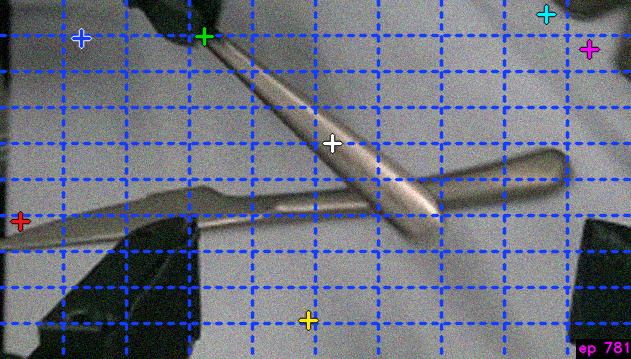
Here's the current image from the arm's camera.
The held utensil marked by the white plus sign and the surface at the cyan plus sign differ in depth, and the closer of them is the held utensil marked by the white plus sign.
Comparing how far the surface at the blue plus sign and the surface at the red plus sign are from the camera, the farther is the surface at the blue plus sign.
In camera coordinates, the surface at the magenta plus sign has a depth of 24.8cm.
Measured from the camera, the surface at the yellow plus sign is 19.1cm away.
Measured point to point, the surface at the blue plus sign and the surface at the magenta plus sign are 25.2cm apart.
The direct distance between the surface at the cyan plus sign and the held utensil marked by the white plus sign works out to 16.3cm.
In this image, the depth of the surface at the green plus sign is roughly 18.2cm.
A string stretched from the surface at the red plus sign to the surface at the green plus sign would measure 12.2cm.
